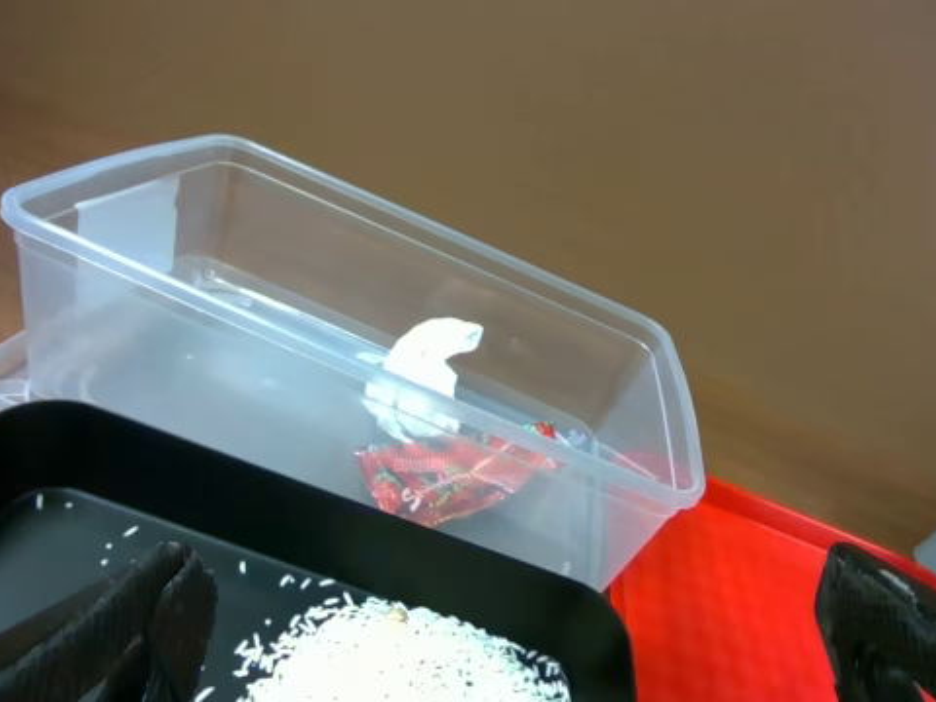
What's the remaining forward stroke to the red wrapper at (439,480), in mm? About 153 mm.
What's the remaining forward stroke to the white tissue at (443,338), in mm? About 275 mm.
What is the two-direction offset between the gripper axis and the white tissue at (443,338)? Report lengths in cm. Go 4.4 cm left and 8.7 cm down.
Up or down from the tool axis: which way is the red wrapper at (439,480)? It's down in the gripper's frame.
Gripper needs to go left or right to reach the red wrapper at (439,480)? I'm going with left.
